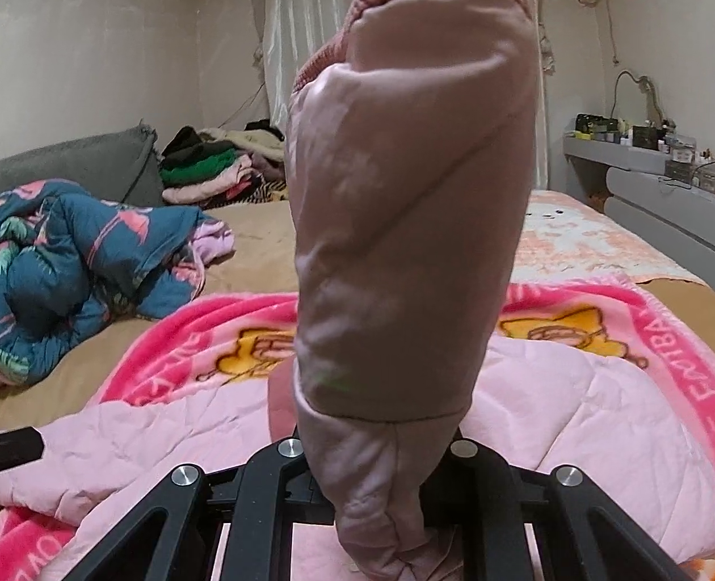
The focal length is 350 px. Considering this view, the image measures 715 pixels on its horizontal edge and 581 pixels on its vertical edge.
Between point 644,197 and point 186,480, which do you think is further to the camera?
point 644,197

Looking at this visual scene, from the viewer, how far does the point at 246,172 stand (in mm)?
1910

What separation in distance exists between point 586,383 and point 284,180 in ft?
7.68

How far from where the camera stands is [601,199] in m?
1.98

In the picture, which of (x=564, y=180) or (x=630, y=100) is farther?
(x=564, y=180)

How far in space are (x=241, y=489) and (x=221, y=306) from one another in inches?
23.65

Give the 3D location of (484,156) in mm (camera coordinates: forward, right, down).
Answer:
(43, 17, -18)

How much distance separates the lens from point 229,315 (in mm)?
582

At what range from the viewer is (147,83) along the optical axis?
1806 mm

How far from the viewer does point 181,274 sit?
777mm

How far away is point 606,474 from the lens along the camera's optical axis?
13.2 cm

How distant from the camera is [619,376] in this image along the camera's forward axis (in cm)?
18.0

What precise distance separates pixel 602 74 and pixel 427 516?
3.21 m

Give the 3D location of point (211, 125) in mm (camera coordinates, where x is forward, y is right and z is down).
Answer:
(2528, -1247, -1390)

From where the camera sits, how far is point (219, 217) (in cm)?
157.1

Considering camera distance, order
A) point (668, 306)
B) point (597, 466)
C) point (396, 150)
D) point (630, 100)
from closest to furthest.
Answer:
point (396, 150) < point (597, 466) < point (668, 306) < point (630, 100)

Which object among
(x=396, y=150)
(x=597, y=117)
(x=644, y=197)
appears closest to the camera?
(x=396, y=150)

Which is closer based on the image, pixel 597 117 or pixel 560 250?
pixel 560 250

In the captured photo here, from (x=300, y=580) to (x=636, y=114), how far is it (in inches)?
115.15

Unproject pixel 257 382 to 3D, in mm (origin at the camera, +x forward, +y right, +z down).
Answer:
(393, -119, 109)

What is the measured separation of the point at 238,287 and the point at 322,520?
75.8 centimetres

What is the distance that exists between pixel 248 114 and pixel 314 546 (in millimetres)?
2874

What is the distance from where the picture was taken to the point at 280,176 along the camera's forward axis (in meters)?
2.21
